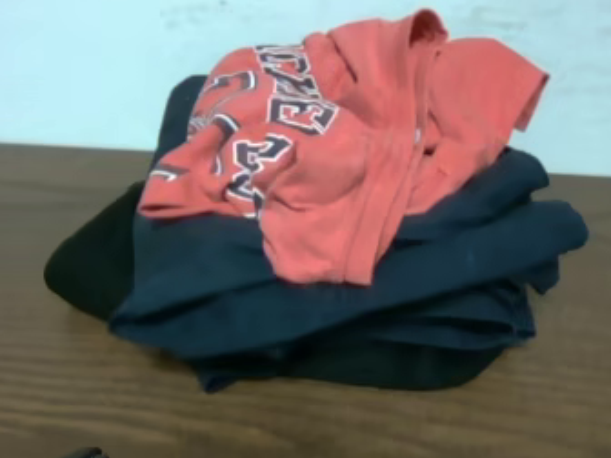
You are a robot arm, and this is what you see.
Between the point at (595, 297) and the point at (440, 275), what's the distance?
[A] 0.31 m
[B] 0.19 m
B
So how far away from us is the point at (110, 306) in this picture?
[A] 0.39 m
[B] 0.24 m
A
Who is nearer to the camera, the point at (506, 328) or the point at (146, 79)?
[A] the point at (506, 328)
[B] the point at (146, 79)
A
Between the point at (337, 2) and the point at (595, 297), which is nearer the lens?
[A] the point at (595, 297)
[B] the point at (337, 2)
A
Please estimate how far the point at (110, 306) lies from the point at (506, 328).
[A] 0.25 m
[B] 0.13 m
A
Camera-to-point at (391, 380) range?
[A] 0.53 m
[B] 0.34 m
B
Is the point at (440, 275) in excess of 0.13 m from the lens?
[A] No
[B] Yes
B
